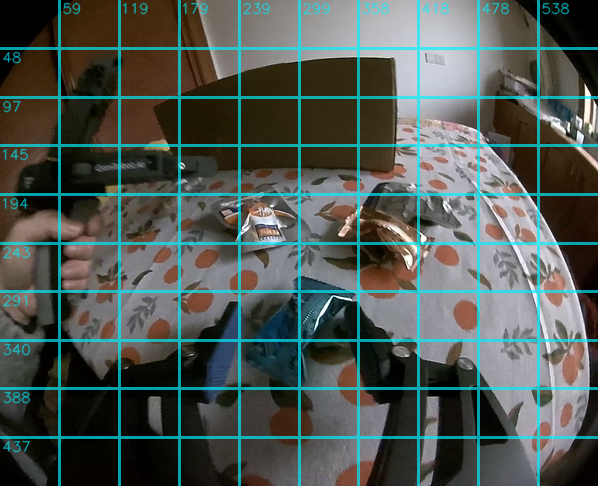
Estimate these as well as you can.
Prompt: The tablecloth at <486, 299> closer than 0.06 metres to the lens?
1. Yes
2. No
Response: 2

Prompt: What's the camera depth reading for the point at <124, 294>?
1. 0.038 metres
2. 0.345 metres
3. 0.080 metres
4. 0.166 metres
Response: 4

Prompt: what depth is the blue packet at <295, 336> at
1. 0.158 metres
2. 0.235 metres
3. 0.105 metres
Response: 3

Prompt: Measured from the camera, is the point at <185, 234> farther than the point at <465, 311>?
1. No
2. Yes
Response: 2

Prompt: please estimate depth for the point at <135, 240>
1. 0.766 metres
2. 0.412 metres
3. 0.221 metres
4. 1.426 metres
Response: 3

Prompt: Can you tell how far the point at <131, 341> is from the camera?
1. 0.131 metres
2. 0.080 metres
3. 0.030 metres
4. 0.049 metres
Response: 1

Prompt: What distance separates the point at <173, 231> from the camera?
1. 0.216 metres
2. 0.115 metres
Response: 1

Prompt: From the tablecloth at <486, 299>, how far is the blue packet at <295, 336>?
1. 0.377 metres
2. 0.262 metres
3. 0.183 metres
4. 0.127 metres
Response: 4

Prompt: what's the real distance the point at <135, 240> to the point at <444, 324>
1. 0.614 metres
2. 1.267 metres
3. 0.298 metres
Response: 3

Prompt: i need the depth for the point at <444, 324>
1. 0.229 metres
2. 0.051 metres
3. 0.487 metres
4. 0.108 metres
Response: 4

